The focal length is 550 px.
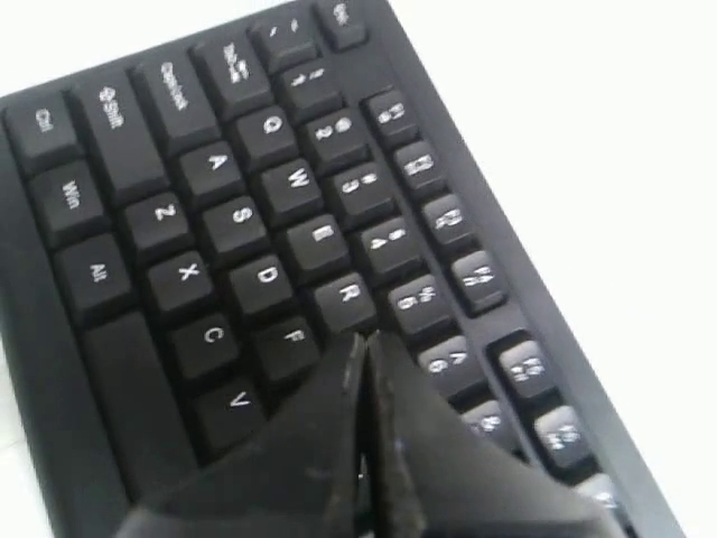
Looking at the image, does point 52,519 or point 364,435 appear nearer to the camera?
point 364,435

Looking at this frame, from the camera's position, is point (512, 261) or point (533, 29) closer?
point (512, 261)

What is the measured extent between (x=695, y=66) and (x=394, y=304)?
16.0cm

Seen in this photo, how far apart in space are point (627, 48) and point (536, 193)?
7.4cm

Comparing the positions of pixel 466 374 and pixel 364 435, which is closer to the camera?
pixel 364 435

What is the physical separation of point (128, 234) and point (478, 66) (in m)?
0.134

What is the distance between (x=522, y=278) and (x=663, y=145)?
8.8 centimetres

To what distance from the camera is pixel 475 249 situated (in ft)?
0.528

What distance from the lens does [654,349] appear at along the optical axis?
180mm

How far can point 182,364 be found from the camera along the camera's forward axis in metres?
0.143

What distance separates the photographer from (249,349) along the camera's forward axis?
0.481ft

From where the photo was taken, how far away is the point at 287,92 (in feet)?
0.553

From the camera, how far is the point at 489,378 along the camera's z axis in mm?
152

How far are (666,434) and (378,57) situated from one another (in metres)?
0.148

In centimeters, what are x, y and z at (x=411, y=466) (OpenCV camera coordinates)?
(0.6, 2.6, 6.5)

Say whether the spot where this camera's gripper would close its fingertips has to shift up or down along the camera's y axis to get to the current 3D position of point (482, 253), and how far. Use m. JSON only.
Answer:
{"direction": "up", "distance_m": 0.032}

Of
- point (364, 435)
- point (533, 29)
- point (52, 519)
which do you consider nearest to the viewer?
point (364, 435)

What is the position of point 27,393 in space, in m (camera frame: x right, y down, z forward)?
(-0.085, 0.038, 0.144)

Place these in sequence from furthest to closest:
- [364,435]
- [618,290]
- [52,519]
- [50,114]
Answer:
[618,290]
[50,114]
[52,519]
[364,435]

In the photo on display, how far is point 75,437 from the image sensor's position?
0.458 ft

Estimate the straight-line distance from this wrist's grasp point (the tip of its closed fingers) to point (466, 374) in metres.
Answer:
0.040

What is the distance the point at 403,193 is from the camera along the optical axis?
164 mm

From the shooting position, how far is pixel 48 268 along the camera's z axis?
15.0 centimetres

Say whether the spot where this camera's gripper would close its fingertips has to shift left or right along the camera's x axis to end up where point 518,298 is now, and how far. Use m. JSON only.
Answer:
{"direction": "right", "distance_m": 0.045}

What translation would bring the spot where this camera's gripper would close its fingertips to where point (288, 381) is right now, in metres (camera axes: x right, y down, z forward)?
(-0.020, 0.001, 0.024)

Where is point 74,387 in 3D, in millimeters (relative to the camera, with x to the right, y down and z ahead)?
(-72, 36, 143)

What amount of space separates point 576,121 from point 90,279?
0.550ft
